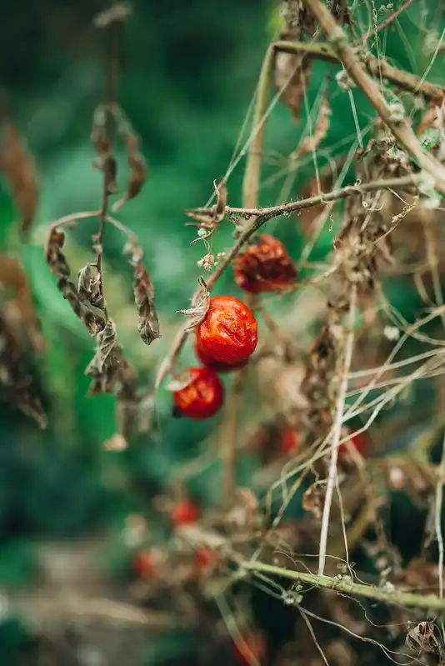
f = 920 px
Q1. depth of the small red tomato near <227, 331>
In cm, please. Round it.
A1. The camera is 33 centimeters from the small red tomato near <227, 331>.

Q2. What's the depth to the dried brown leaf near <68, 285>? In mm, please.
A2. Roughly 341 millimeters.

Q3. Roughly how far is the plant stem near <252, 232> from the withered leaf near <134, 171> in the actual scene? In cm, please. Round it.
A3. My estimate is 7 centimeters.

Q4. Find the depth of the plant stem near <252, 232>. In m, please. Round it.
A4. Close to 0.33 meters.

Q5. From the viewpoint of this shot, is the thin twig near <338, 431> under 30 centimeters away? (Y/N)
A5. N

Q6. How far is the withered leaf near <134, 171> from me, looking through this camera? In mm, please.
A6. About 370 millimeters.

